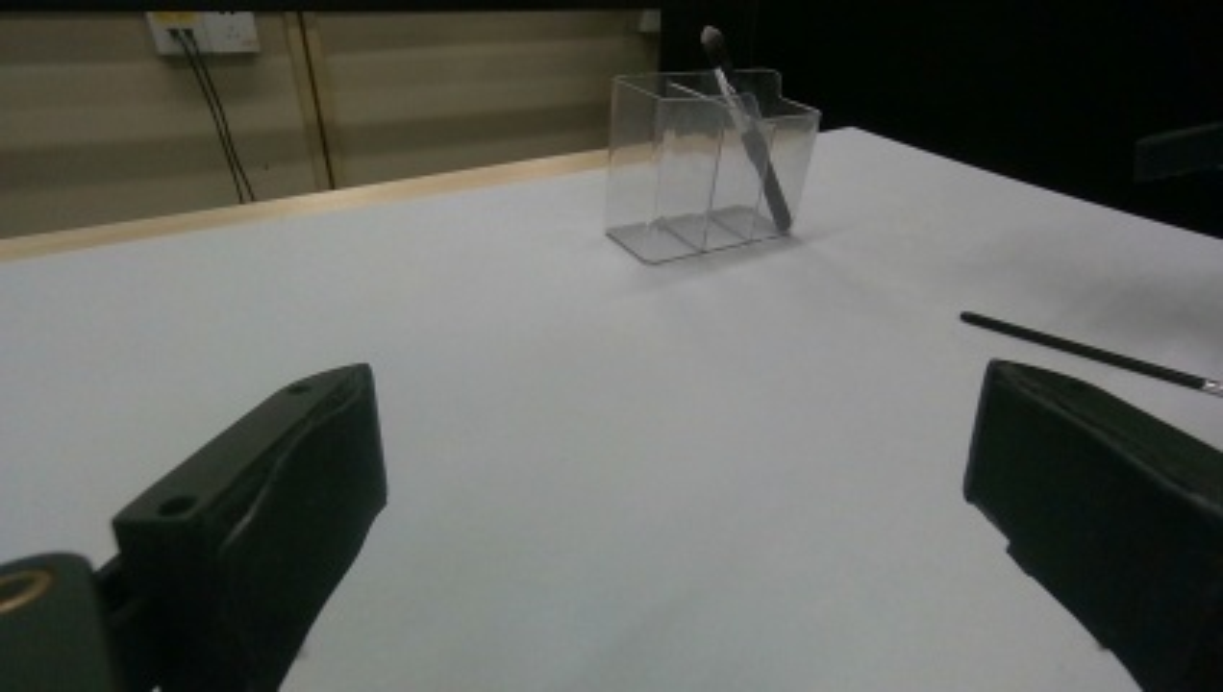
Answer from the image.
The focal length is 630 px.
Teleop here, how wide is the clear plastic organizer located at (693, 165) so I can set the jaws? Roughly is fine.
13 centimetres
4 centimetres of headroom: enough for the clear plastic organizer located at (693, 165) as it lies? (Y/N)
N
